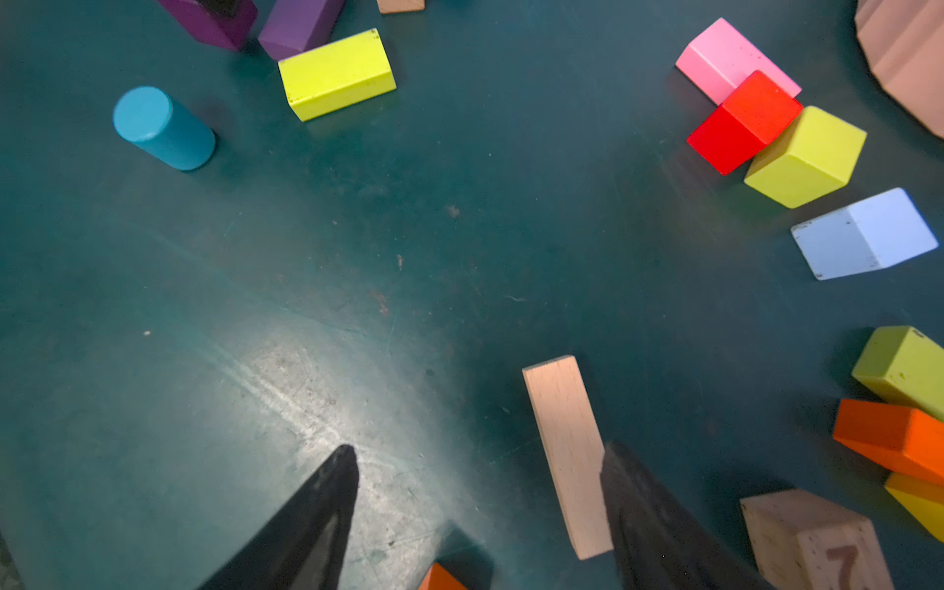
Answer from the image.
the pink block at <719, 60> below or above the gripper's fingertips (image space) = Above.
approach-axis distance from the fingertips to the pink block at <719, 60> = 16.4 centimetres.
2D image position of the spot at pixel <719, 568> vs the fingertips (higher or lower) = Lower.
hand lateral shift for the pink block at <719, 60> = Right 14.3 centimetres.
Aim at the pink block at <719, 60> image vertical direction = Up.
